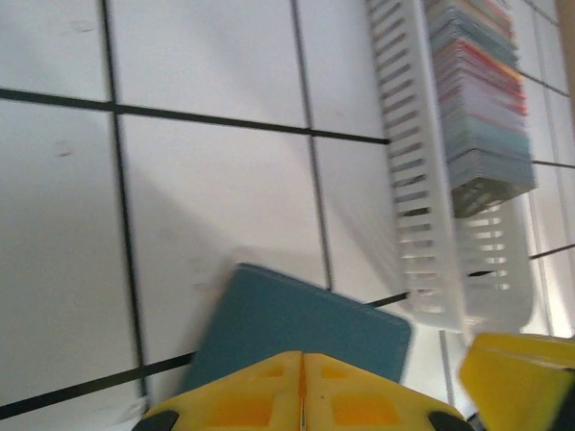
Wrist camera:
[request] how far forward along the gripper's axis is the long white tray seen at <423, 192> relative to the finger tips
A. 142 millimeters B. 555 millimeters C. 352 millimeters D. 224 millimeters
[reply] A
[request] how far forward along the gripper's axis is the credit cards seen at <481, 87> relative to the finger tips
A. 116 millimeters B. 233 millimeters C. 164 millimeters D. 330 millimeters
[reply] C
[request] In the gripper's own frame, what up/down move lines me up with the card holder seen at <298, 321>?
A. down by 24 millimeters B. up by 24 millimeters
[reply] A
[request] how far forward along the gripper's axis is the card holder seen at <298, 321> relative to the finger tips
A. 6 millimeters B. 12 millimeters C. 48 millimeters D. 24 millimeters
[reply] C
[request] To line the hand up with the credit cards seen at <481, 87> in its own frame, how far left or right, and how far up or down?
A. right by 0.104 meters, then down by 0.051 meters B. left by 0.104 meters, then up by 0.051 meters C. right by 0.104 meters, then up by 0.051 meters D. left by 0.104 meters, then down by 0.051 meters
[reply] C
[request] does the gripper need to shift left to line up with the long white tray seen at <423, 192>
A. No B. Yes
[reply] A
